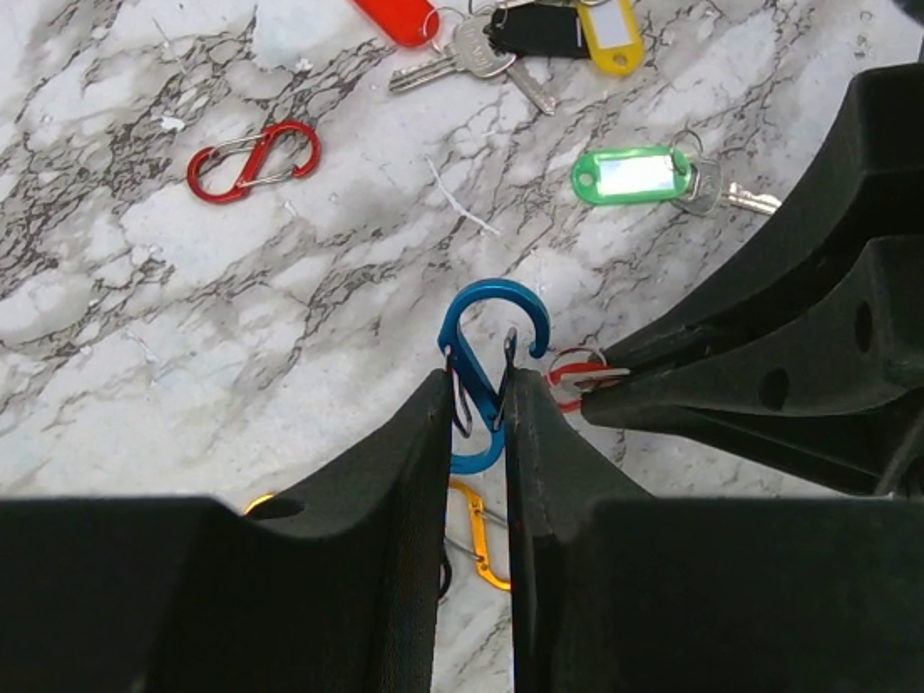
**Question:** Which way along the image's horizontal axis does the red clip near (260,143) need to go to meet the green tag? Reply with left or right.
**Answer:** Right.

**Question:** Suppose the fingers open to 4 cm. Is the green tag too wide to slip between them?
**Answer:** Nope.

